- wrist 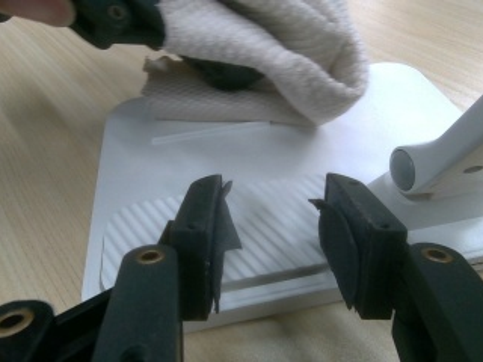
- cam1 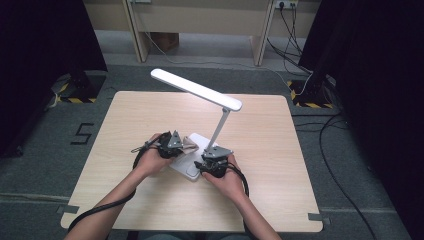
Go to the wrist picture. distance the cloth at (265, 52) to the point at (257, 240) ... 0.078 m
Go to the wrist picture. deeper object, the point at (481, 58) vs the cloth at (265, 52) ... The point at (481, 58)
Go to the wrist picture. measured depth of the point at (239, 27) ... 0.132 m
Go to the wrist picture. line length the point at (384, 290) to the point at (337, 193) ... 0.029 m
